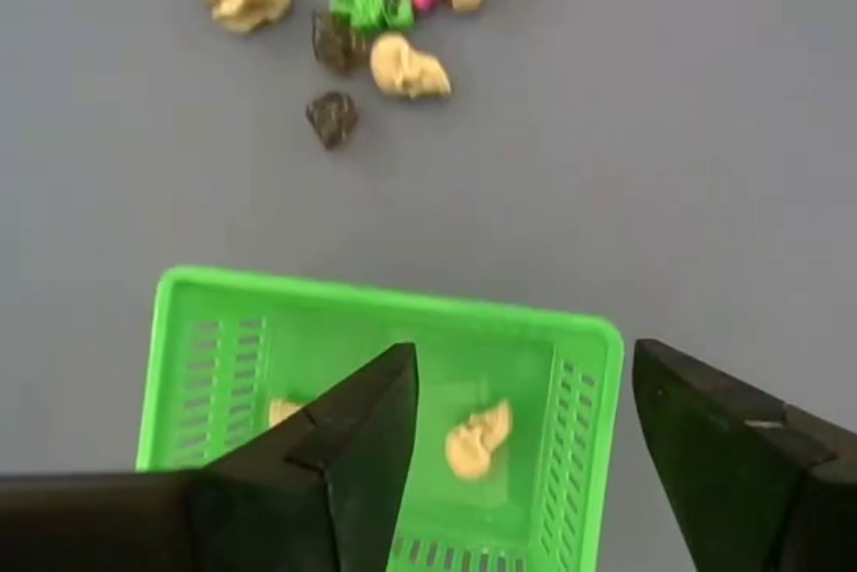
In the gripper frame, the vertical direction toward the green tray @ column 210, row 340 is down.
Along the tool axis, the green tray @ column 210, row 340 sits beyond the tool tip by 7.3 cm.
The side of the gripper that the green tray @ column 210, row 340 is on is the left.
